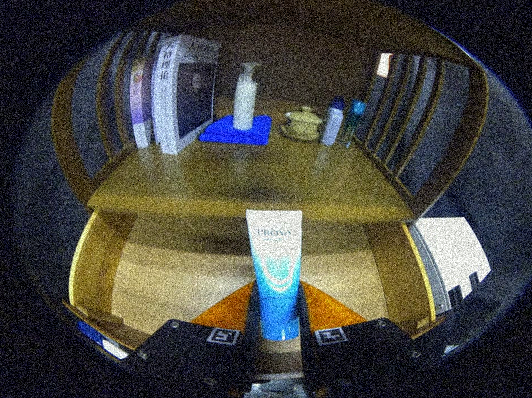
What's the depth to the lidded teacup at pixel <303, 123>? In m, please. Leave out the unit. 0.338
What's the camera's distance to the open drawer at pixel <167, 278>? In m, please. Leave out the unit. 0.231
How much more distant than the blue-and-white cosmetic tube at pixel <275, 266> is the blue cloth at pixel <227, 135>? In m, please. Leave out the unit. 0.224
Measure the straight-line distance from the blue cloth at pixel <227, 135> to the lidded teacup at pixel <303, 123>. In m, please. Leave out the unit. 0.155
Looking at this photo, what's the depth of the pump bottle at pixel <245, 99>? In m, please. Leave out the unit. 0.315
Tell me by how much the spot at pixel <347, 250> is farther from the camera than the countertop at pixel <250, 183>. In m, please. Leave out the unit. 0.048
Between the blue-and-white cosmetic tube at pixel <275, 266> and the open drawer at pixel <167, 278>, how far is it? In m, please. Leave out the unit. 0.220
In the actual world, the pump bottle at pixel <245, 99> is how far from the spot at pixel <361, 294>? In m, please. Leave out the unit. 0.467
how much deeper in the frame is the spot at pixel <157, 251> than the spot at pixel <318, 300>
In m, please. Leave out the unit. 0.161
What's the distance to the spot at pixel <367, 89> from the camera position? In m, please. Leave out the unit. 0.344
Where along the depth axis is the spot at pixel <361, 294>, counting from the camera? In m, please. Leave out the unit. 0.237
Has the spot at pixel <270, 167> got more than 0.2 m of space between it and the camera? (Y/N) Y
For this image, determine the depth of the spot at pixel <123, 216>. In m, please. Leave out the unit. 0.251
